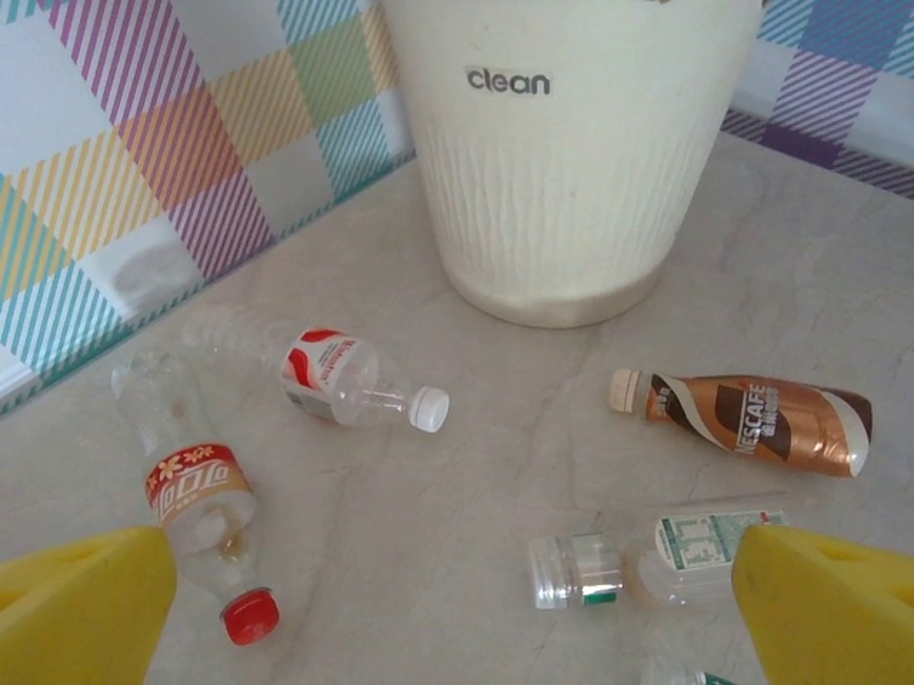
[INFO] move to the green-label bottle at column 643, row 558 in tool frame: 11.6 centimeters to the right, then 18.9 centimeters down, then 17.5 centimeters forward
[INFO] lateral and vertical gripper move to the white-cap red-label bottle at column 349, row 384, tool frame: 7.3 centimeters to the left, then 13.5 centimeters down
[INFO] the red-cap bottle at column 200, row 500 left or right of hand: Left
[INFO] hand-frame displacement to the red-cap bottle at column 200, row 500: 15.9 centimeters to the left, then 17.4 centimeters down, then 20.9 centimeters forward
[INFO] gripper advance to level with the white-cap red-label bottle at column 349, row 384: 28.9 centimeters
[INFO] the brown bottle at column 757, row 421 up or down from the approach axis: Down
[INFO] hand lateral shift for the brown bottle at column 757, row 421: 20.4 centimeters to the right
